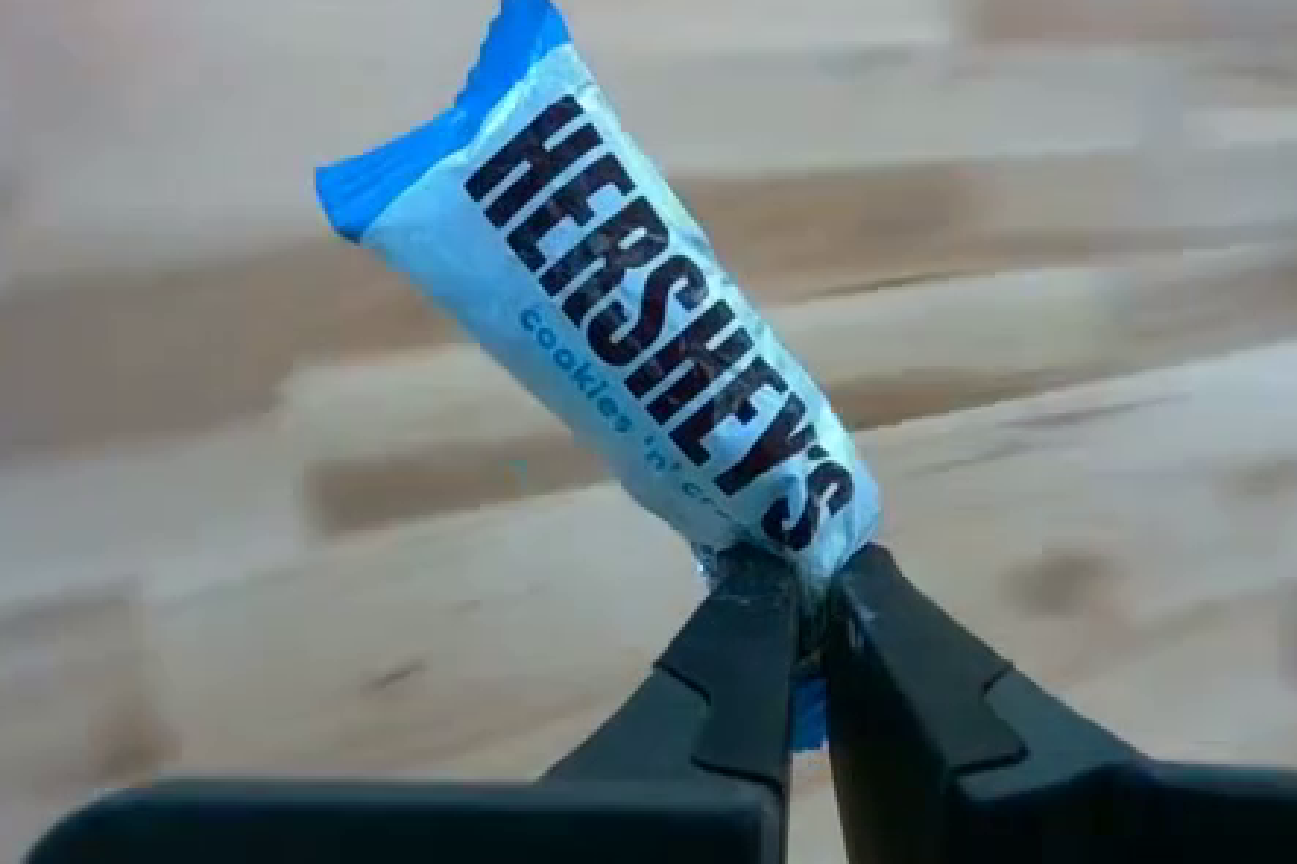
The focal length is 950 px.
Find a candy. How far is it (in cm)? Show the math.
Pixel: (510, 203)
Edge pixels: (444, 114), (873, 531)
Apparent size = sqrt((873 - 444)**2 + (531 - 114)**2) = 598 px
Physical size ~ 6.4 cm
Depth = focal length * physical size / apparent size = 950 * 6.4 / 598 = 10.2 cm
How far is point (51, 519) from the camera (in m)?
0.213
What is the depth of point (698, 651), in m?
0.077
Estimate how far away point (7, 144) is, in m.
0.223
